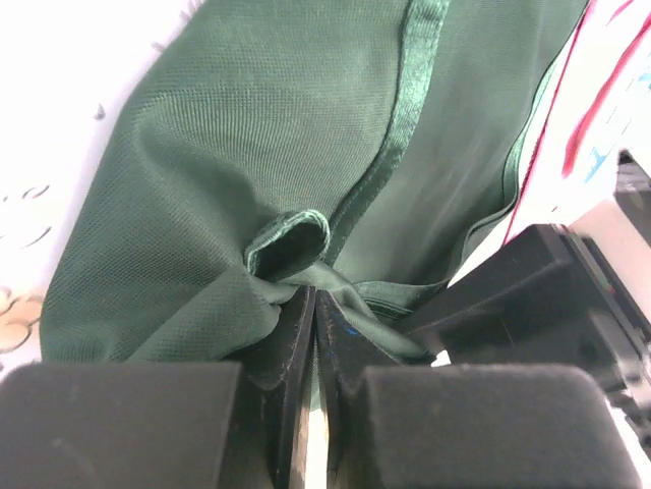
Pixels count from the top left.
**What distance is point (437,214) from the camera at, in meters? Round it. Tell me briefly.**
The estimated depth of point (437,214) from the camera is 0.22 meters.

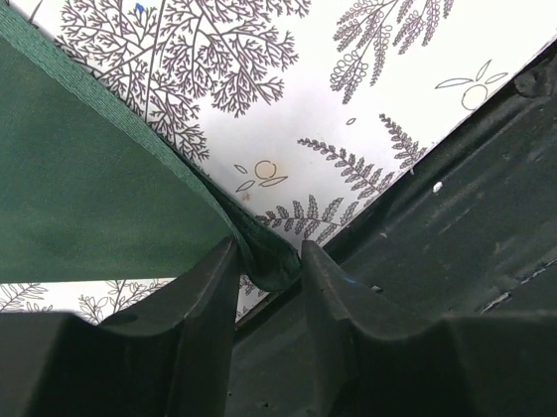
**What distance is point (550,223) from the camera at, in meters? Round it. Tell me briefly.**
The estimated depth of point (550,223) from the camera is 0.15 meters.

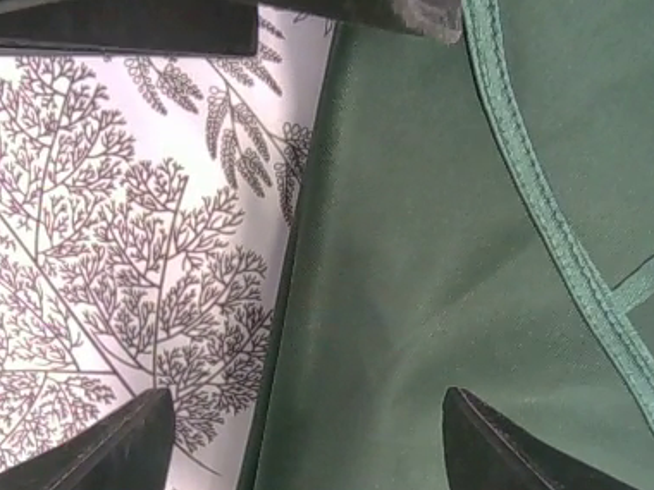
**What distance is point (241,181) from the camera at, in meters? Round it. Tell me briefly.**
The estimated depth of point (241,181) from the camera is 0.18 meters.

